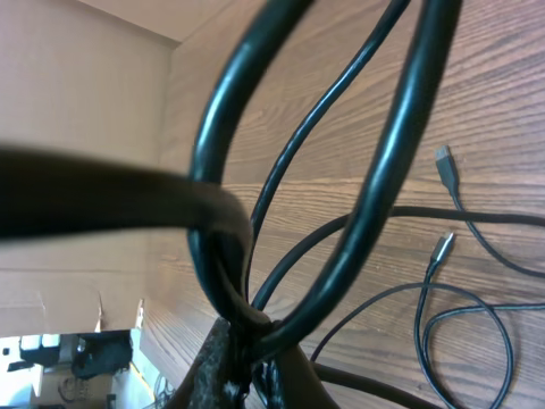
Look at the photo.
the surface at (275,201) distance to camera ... 55.3 cm
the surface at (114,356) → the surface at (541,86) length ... 366.9 cm
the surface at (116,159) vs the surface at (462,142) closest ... the surface at (462,142)
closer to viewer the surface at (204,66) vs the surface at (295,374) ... the surface at (295,374)
